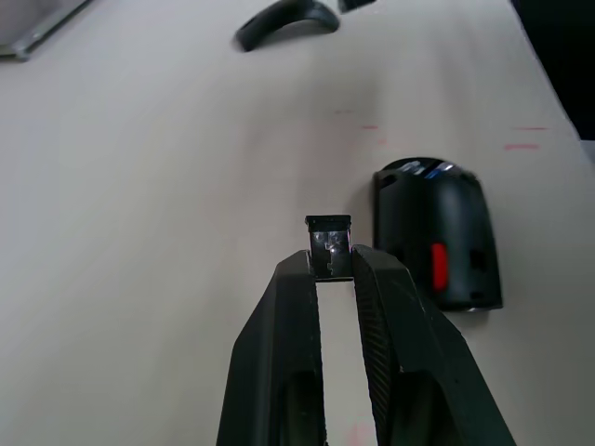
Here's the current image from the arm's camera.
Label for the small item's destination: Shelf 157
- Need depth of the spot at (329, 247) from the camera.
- 10.1 centimetres
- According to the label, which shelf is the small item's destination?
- Shelf 157
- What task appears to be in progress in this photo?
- A small dark item is being picked up or moved over a pale surface.
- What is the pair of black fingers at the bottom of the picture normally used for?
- Gripping objects
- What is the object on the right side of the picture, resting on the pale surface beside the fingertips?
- It is a rounded, glossy black object with a red part on it.
